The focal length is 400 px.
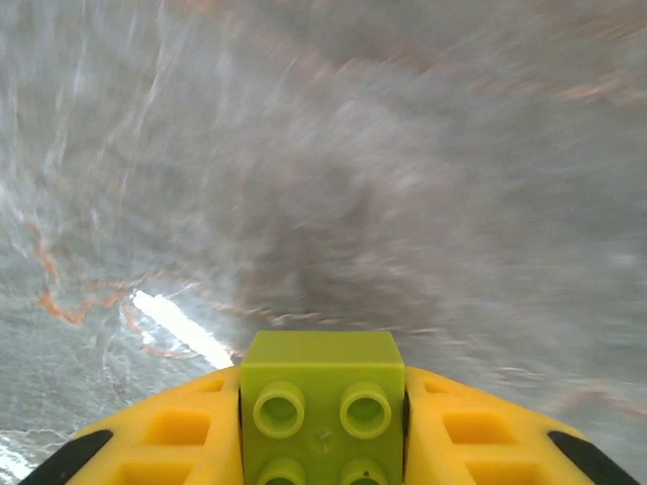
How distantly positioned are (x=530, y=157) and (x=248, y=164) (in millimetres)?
84

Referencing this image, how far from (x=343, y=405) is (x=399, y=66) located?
93 mm

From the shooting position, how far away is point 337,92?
11.5cm

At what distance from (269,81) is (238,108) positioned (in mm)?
12

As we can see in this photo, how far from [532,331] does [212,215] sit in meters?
0.10

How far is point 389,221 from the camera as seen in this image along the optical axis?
118 mm

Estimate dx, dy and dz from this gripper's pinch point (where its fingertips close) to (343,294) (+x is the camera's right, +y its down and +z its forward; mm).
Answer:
(4, -18, 27)

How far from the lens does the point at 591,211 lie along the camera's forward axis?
12.0cm

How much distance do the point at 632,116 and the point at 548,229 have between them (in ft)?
0.14

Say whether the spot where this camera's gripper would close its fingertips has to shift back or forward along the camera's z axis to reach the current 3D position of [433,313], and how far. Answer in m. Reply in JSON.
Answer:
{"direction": "forward", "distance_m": 0.028}

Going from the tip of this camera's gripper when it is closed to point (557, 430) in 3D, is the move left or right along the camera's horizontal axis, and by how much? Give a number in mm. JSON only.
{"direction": "right", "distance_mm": 37}

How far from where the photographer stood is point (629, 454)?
127 mm

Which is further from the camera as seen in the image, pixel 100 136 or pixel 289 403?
pixel 100 136

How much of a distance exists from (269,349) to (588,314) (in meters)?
0.10

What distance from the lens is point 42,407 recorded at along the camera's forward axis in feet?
0.40

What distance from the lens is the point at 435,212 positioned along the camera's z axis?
0.12 m

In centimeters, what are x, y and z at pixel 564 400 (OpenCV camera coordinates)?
(7.5, 5.1, 12.5)

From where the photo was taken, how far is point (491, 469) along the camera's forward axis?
5.5 cm

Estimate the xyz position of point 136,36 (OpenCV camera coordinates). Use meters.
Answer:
(-0.055, -0.058, 0.112)

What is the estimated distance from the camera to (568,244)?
4.74 inches

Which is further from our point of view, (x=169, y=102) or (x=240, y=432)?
(x=169, y=102)

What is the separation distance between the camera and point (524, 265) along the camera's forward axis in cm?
12.1

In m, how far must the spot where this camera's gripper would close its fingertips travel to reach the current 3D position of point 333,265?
0.04

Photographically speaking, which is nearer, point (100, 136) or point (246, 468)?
point (246, 468)

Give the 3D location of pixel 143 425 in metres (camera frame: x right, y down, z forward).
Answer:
(-0.031, 0.032, 0.067)
